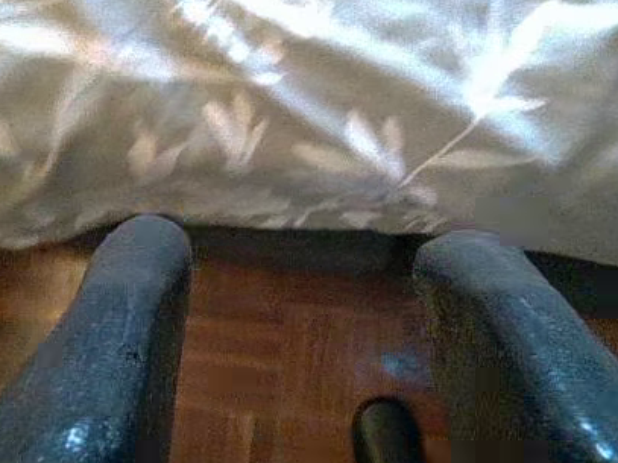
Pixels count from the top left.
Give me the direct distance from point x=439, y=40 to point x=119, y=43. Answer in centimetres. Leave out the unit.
15.0

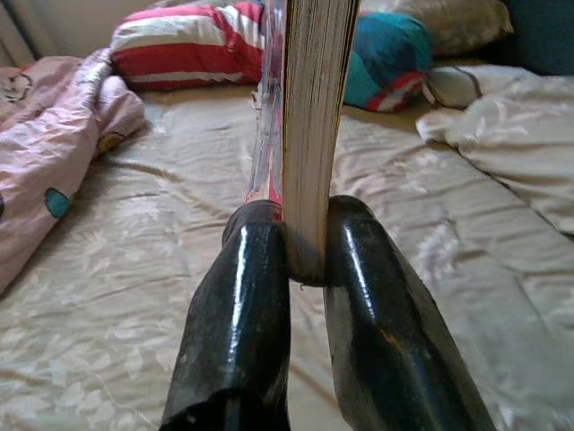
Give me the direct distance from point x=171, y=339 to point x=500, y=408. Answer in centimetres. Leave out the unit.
37.1

